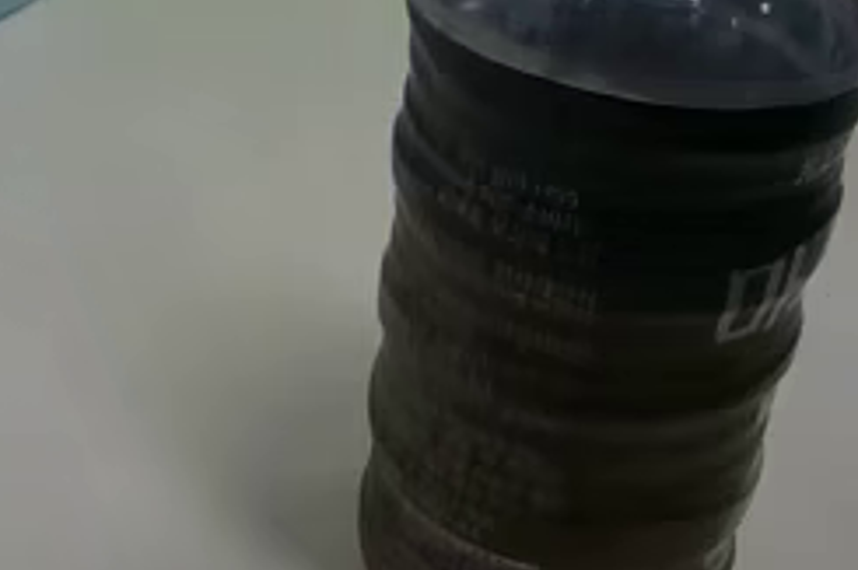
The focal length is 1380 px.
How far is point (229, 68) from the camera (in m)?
0.426
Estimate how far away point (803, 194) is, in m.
0.188
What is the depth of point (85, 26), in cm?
44.1
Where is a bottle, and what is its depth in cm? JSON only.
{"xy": [646, 33], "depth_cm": 16.9}
